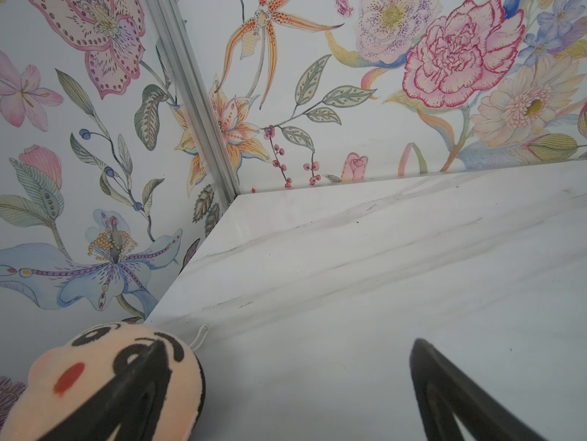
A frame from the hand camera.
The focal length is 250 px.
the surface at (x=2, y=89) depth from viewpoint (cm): 23
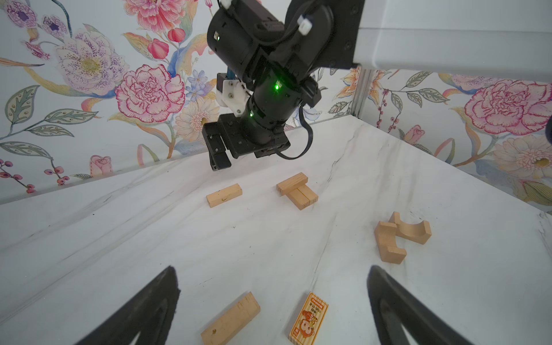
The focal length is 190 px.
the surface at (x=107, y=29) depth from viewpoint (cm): 40
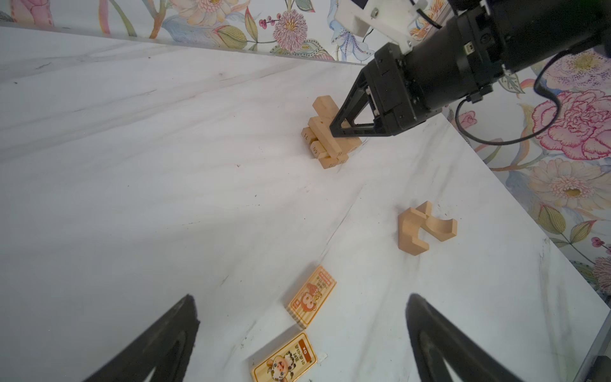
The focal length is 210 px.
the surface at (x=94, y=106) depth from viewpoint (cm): 29
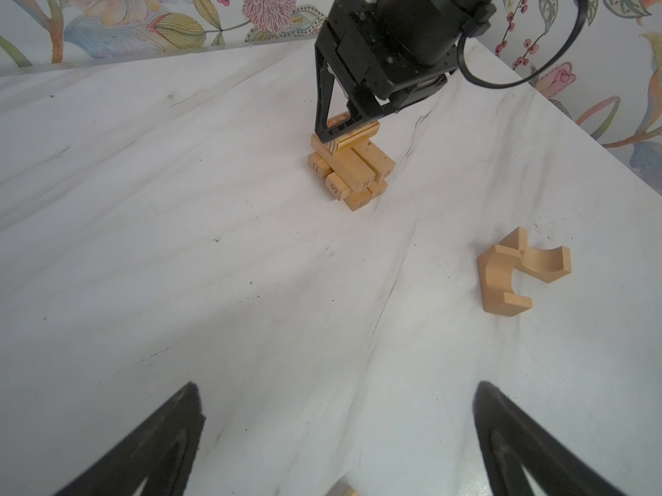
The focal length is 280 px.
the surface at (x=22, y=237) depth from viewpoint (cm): 24
